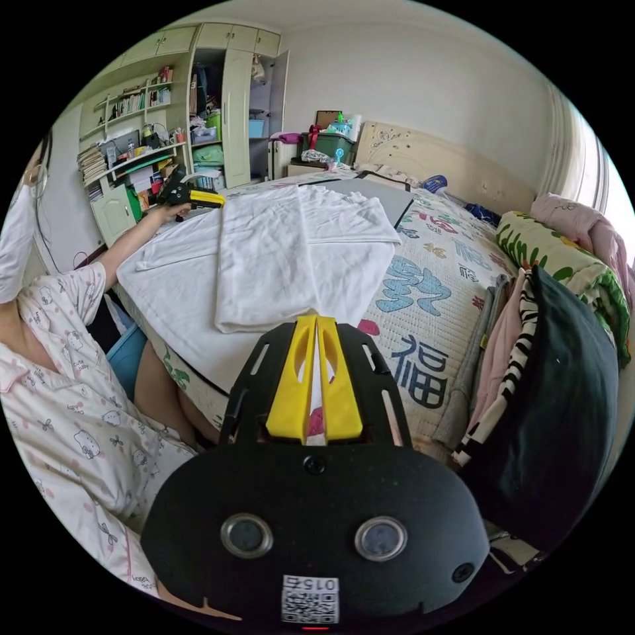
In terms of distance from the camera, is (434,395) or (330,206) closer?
(434,395)

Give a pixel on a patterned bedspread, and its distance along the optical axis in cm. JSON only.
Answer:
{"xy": [423, 291], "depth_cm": 67.4}

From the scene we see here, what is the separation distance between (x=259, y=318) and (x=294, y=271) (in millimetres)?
217

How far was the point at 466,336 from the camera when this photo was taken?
0.549 meters

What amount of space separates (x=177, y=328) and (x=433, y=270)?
1.038 meters

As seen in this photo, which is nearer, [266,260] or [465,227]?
[266,260]

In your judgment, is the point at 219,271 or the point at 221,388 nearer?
the point at 221,388

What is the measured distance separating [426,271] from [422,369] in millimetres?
518

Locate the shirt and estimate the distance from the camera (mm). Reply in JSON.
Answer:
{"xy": [291, 251], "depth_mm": 668}

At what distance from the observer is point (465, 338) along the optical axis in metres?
0.543

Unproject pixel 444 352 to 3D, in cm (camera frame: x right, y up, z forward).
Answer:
(39.7, -8.6, 50.6)

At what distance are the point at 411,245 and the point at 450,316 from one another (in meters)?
0.518

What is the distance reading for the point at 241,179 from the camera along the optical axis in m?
4.469

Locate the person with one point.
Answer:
(66, 397)

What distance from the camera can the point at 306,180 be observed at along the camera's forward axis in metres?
2.080

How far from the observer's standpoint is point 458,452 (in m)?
0.266

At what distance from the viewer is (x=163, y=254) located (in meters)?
0.667

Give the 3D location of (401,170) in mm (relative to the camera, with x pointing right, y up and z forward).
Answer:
(1878, 3466, 3153)

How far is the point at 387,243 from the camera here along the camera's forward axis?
795 mm

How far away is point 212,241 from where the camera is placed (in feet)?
2.364
